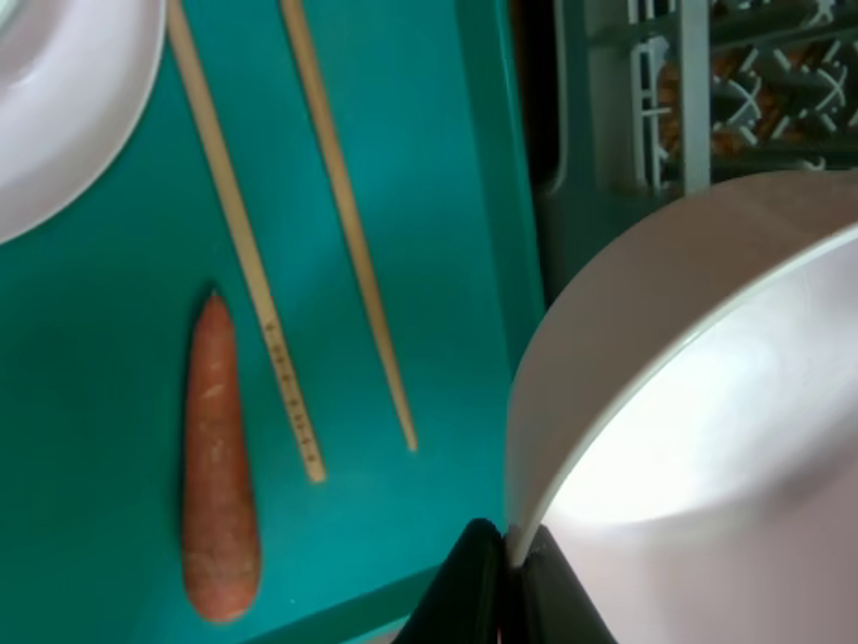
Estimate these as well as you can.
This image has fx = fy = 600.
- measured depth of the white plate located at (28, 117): 19.0 cm
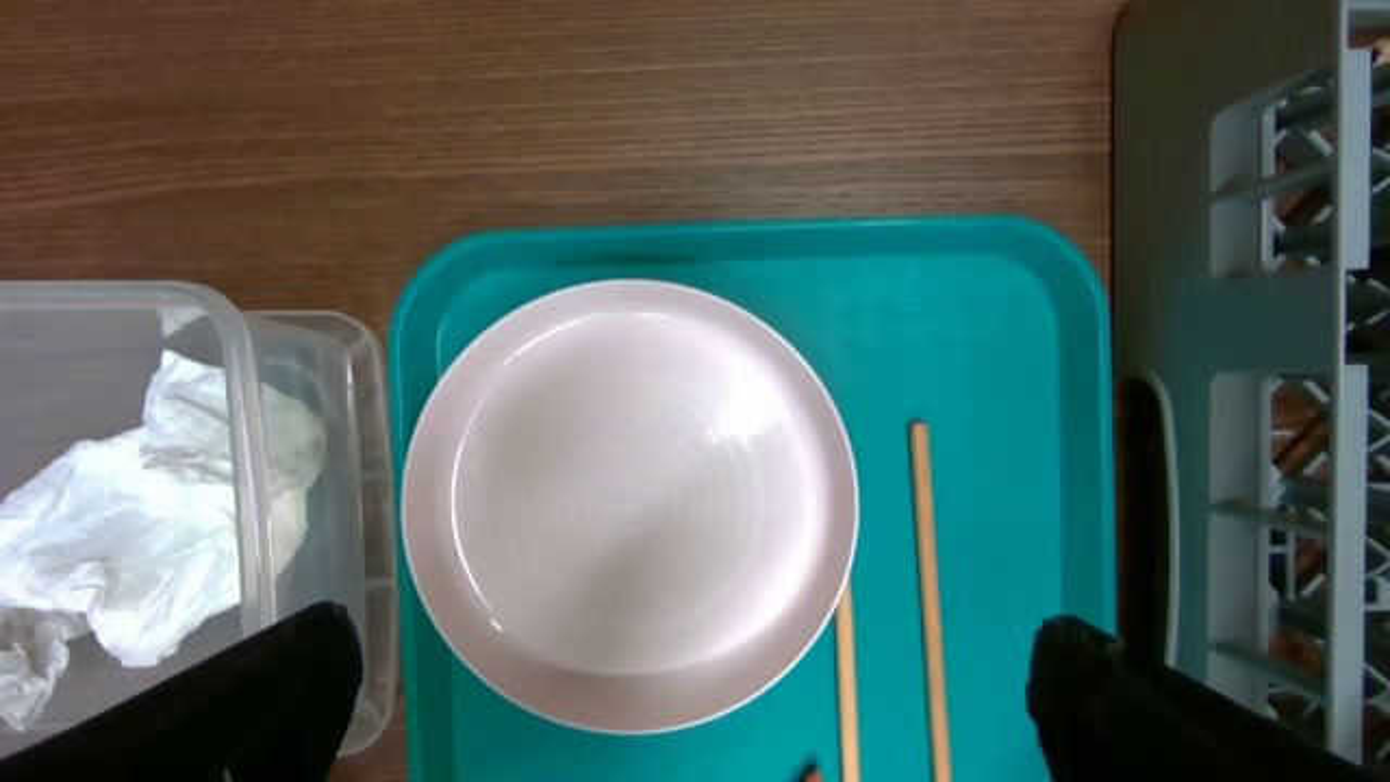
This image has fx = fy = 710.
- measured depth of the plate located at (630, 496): 30.4 cm
